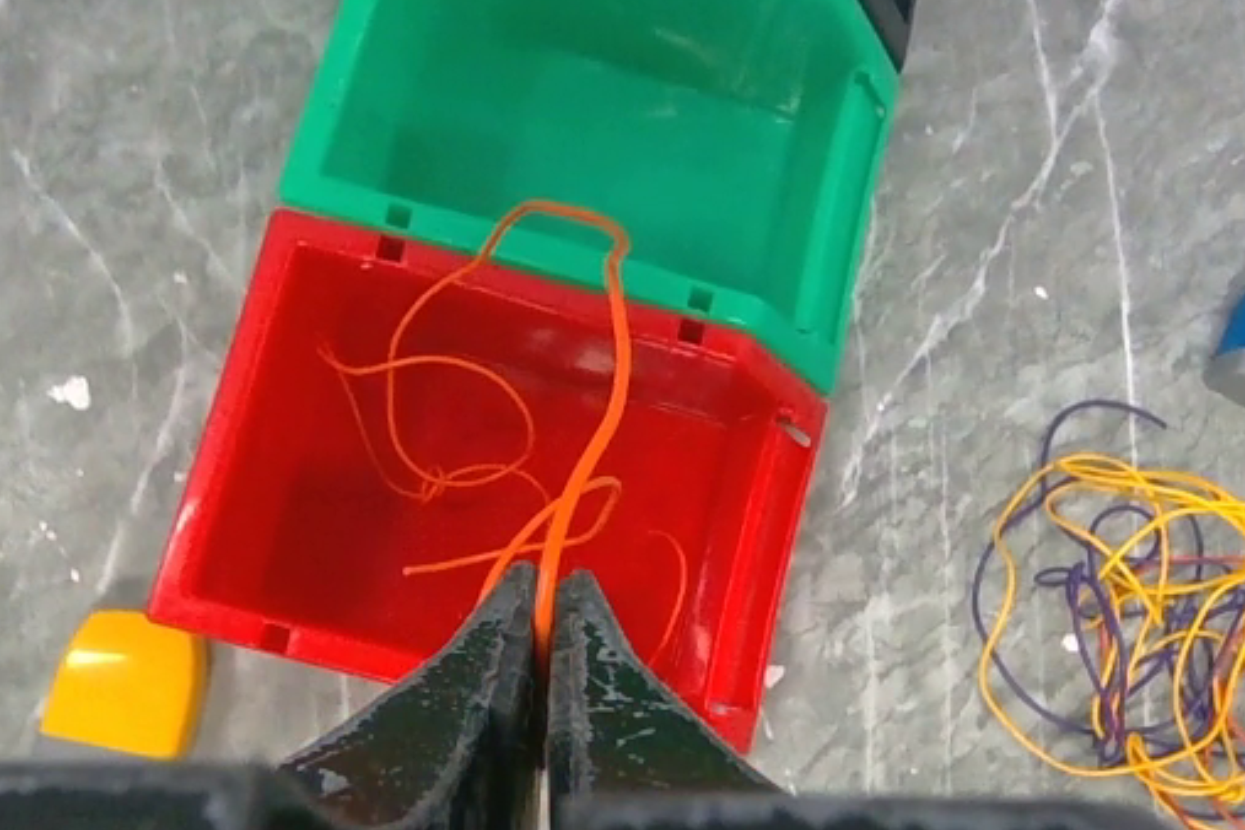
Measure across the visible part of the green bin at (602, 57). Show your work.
Actual size ≈ 18.3 cm
Opposite edges: (341, 12), (871, 191)
Size in the image = √((871 − 341)² + (191 − 12)²) = 559 px
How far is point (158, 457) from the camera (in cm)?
36.2
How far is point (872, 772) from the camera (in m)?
0.37
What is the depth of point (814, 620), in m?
0.38
